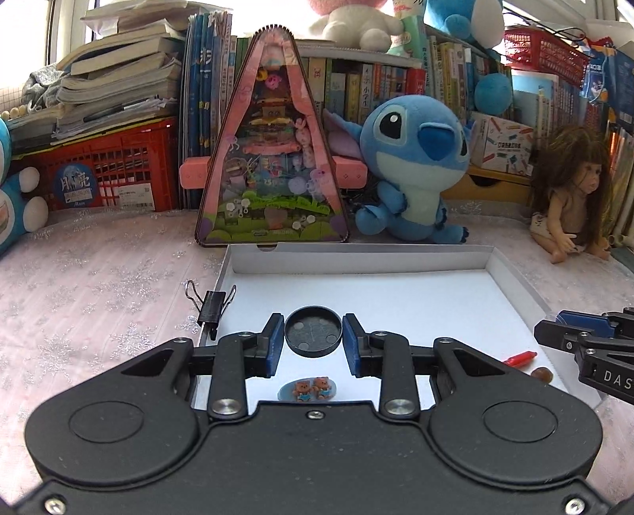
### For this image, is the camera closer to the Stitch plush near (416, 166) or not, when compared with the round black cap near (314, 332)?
no

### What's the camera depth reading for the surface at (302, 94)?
0.261 metres from the camera.

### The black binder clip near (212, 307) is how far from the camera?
0.198 metres from the camera.

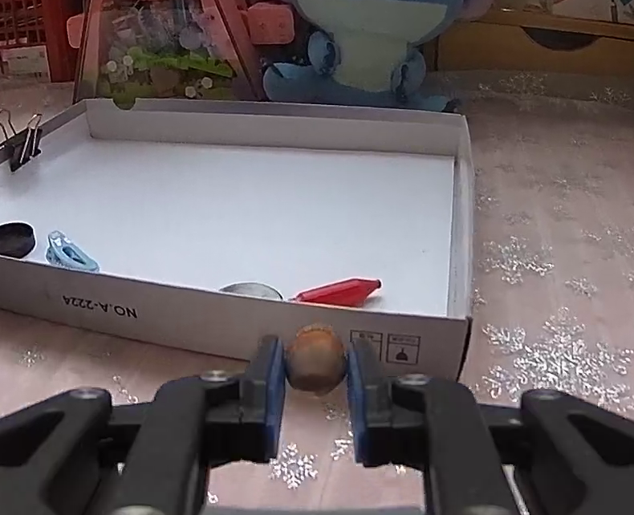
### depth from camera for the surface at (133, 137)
Looks like 0.450 metres.

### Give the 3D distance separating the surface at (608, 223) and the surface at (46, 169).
About 0.383 metres, straight-line.

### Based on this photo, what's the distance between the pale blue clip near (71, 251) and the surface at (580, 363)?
I'd say 0.249 metres.

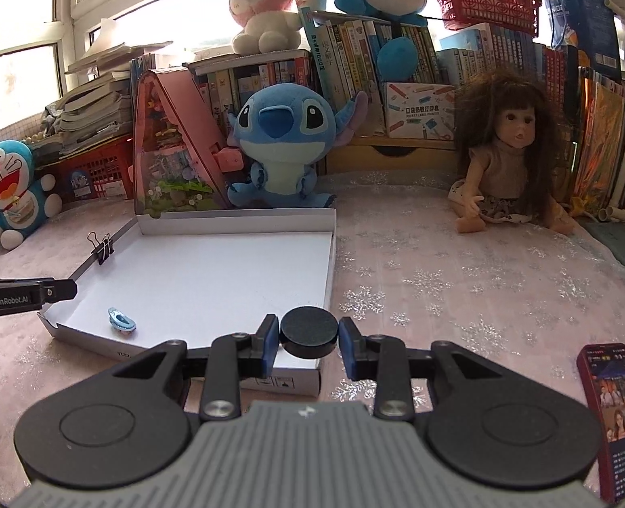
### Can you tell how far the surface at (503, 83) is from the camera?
I'd estimate 0.289 metres.

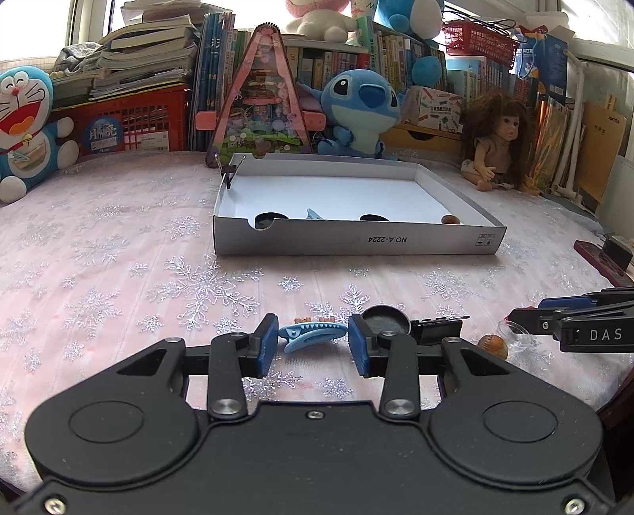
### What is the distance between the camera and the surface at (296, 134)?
0.474 metres from the camera.

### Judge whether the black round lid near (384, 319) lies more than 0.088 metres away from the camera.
yes

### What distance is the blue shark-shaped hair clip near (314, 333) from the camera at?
About 0.152 metres.

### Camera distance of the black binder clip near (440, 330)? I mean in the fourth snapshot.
The black binder clip near (440, 330) sits about 0.171 metres away.

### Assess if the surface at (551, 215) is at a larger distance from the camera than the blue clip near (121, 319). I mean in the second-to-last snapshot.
yes

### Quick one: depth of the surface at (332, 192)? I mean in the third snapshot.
Estimated at 0.466 metres.

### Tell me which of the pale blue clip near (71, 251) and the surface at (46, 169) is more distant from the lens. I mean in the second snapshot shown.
The farther one is the surface at (46, 169).

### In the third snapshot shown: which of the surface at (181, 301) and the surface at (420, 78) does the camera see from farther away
the surface at (420, 78)

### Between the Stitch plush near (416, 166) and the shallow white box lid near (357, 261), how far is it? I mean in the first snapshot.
Around 0.130 metres.

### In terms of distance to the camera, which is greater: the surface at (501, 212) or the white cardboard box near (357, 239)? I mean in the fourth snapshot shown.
The surface at (501, 212) is more distant.

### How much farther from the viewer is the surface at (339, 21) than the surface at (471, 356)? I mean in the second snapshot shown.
0.196 metres, approximately.

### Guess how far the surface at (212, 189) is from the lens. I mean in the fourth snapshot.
Maybe 0.360 metres.

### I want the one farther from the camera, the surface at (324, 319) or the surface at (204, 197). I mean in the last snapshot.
The surface at (204, 197) sits farther back.

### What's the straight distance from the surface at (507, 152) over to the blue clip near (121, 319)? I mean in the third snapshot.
About 0.520 metres.

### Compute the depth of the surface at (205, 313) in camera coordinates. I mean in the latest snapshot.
Roughly 0.181 metres.

